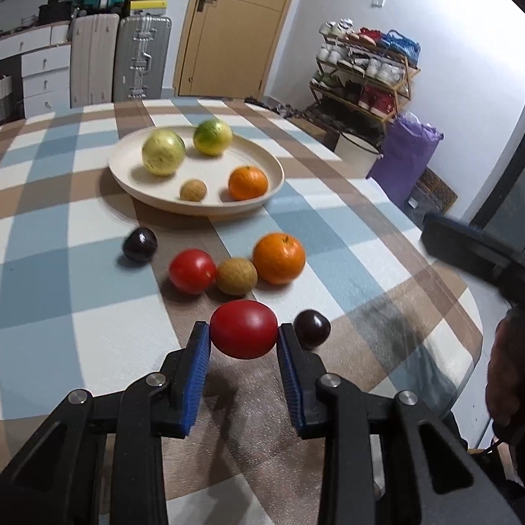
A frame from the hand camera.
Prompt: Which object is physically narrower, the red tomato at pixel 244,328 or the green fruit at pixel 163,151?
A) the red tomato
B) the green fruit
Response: A

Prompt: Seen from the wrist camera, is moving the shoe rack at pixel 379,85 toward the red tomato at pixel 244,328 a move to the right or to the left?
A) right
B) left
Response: B

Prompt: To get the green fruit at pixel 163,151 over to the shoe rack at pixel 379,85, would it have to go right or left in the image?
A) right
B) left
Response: A

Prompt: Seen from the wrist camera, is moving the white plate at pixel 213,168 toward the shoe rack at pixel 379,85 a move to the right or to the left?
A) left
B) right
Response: B

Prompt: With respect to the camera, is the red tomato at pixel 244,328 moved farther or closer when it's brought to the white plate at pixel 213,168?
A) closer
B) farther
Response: B

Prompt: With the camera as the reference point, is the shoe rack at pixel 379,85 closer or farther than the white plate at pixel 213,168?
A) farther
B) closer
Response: A

